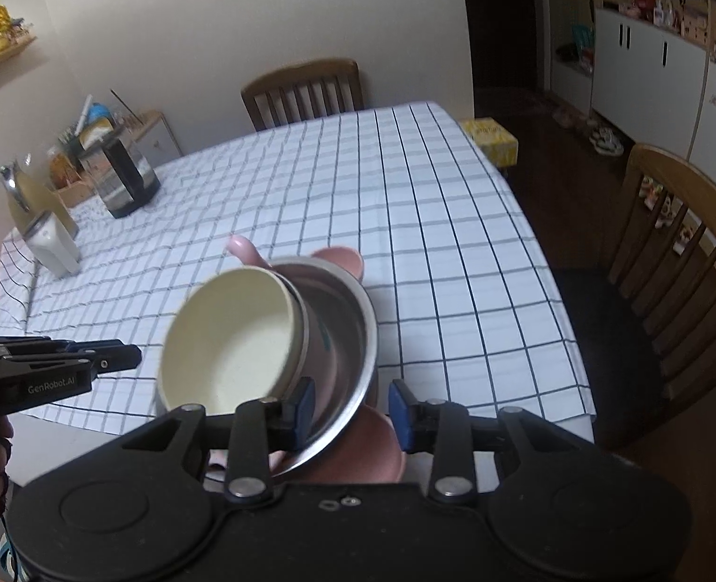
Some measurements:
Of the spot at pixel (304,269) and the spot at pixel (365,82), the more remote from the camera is the spot at pixel (365,82).
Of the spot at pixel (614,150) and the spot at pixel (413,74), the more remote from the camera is the spot at pixel (614,150).
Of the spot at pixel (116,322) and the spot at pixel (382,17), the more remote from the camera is the spot at pixel (382,17).
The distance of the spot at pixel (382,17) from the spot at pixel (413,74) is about 269 millimetres.
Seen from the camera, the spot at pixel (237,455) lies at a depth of 64 millimetres.
